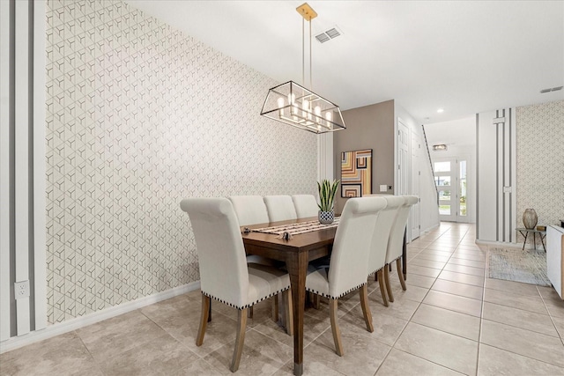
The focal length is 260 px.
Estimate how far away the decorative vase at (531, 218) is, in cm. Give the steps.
Edge pixels: (530, 208), (530, 229)
True span ~ 36.8 cm
Span in pixels = 229 - 208 = 21 px
Depth = focal length * true span / span in pixels = 260 * 36.8 / 21 = 455.6 cm
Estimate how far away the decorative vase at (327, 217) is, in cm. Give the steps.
Edge pixels: (318, 217), (334, 217)
True span ~ 15.5 cm
Span in pixels = 334 - 318 = 16 px
Depth = focal length * true span / span in pixels = 260 * 15.5 / 16 = 251.9 cm
